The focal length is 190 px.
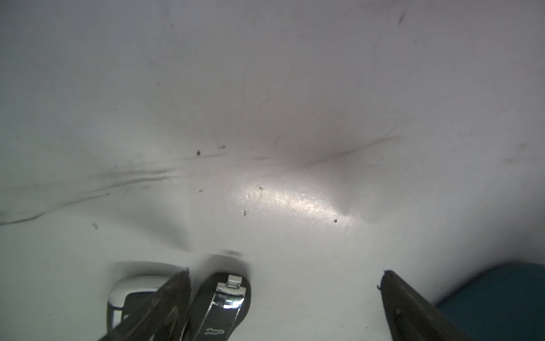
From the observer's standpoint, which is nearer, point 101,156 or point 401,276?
point 101,156

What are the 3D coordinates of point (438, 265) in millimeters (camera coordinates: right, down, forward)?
(114, 63, 136)

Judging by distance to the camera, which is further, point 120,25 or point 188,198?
point 188,198

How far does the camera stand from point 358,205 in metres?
0.103

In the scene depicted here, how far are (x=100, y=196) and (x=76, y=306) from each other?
0.283ft

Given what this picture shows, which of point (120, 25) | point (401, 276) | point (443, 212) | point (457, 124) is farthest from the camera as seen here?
point (401, 276)

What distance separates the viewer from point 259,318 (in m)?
0.143

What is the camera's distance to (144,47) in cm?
6.3

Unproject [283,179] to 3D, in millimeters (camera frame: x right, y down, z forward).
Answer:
(3, 4, 92)

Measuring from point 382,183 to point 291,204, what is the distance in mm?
48

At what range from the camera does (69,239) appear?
95 mm

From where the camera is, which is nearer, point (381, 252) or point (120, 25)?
point (120, 25)

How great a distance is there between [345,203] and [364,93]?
51 mm

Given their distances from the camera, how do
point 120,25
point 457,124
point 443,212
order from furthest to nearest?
point 443,212 > point 457,124 > point 120,25

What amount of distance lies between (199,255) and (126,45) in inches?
3.76

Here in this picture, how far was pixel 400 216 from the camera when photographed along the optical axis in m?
0.110

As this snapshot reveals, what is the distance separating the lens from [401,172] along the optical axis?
9.6cm

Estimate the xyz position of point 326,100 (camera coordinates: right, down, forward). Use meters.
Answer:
(0.019, -0.026, 0.077)

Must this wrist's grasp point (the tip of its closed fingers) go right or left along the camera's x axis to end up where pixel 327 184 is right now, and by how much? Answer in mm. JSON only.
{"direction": "right", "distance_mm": 24}

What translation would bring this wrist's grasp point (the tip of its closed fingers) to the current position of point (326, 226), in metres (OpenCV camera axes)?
(0.027, -0.021, 0.013)

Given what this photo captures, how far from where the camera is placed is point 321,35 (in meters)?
0.067

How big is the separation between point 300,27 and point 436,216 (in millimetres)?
121

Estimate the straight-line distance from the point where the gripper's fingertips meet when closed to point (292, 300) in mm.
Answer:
57

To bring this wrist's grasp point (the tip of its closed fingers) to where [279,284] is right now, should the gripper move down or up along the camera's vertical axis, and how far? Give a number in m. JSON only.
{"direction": "down", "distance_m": 0.021}

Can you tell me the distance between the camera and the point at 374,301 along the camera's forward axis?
149 millimetres

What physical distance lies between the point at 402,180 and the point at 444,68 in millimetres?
49

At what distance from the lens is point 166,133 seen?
77 mm
